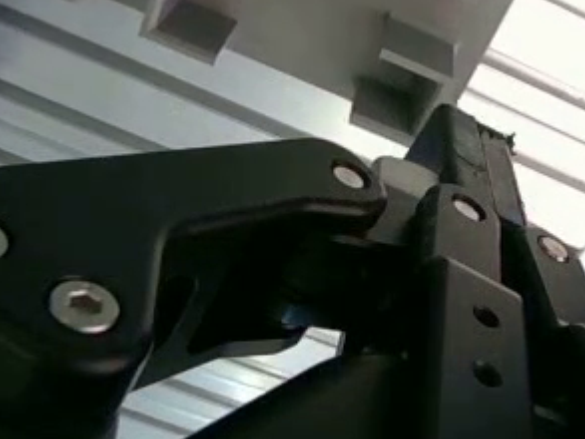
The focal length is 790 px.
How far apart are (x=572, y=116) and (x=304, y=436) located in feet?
1.084

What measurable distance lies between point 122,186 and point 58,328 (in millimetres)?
24

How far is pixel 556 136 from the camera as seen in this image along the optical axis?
377 mm

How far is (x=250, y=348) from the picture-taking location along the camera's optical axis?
0.112 metres

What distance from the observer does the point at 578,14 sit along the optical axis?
1.117 feet

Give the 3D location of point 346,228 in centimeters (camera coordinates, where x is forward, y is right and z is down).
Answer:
(10.8, 0.8, 0.1)

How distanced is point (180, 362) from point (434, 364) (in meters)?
0.038

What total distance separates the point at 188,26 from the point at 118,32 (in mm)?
56

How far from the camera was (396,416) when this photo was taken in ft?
0.268

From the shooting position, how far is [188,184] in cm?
9.7

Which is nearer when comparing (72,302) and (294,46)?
(72,302)

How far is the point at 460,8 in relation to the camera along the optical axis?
0.342 meters

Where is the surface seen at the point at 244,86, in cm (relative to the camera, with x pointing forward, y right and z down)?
(38.9, -2.2, -6.5)

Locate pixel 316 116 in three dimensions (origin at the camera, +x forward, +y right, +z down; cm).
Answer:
(39.2, 1.3, -5.1)

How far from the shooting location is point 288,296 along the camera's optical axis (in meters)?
0.110

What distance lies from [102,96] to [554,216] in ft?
0.779

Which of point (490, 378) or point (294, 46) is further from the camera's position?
point (294, 46)

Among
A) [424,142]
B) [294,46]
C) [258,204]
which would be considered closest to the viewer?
[258,204]

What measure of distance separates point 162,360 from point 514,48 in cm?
29.6

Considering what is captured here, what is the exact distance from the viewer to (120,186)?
3.63 inches

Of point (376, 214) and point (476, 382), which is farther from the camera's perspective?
point (376, 214)

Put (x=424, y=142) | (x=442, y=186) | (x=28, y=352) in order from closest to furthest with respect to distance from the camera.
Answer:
(x=28, y=352) → (x=442, y=186) → (x=424, y=142)

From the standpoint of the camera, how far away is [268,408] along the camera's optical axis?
7.8 cm
